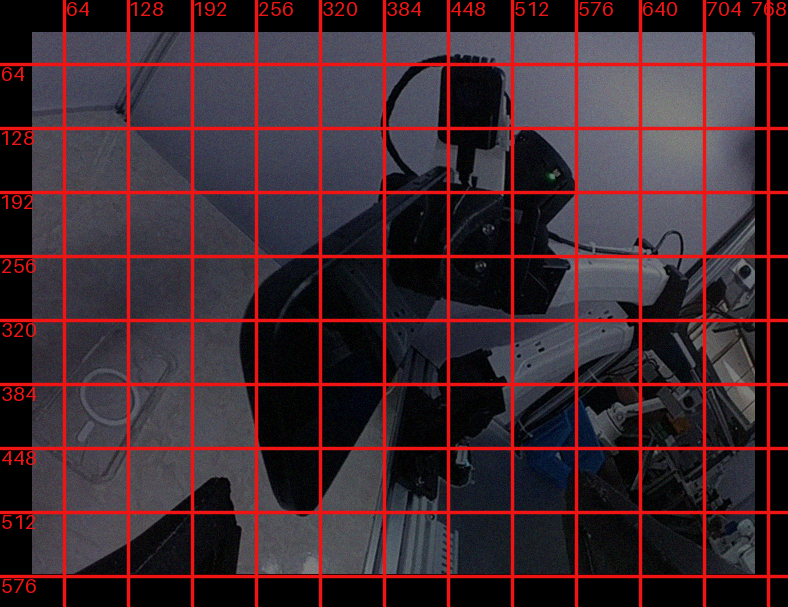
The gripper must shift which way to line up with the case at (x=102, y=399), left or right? left
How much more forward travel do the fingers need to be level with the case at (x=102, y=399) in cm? 13.9 centimeters
